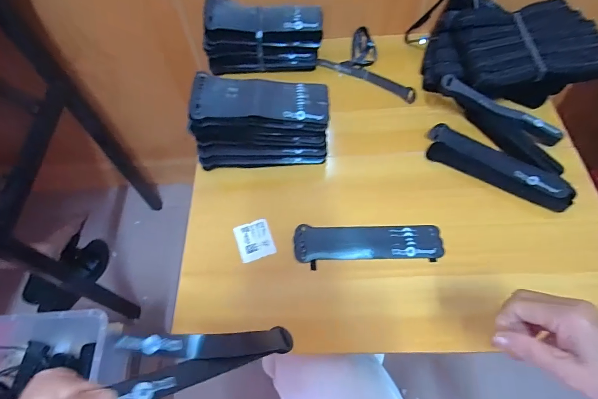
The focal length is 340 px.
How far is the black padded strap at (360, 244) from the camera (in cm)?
47.1
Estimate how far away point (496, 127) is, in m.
0.497
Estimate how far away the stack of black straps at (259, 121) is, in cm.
52.8
